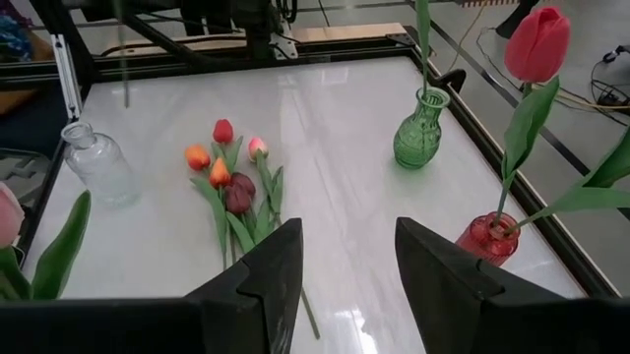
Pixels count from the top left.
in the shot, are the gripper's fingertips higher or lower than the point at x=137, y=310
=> Higher.
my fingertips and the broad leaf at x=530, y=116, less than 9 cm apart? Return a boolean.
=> False
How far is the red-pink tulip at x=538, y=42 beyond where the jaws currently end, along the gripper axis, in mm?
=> About 105 mm.
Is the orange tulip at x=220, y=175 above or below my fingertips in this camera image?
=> Above.
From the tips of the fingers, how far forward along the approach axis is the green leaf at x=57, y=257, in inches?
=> About 2.1 in.
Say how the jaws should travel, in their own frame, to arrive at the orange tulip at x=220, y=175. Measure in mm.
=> 163 mm left; 110 mm down; 359 mm forward.
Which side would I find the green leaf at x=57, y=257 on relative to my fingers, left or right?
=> Left.
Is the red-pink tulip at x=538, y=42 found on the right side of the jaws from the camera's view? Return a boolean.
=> True
